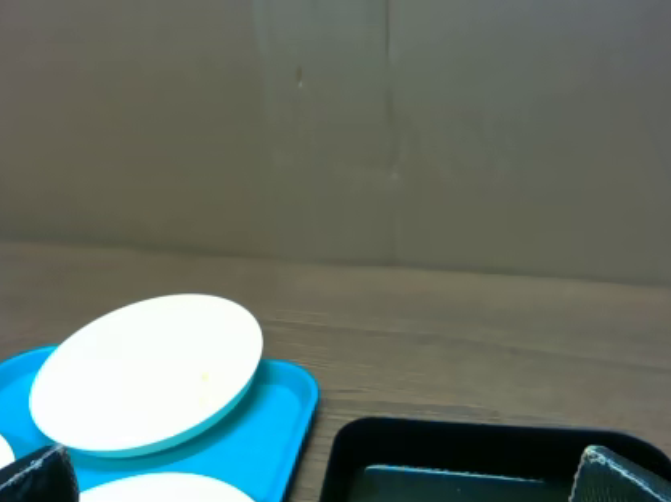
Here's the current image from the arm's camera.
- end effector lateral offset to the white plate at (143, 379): 15.4 cm to the left
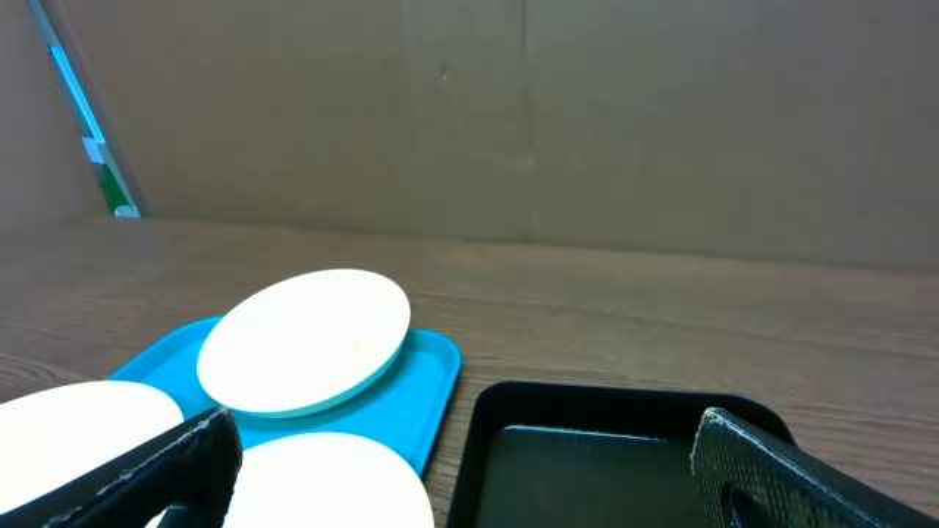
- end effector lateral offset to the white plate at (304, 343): 15.2 cm to the left
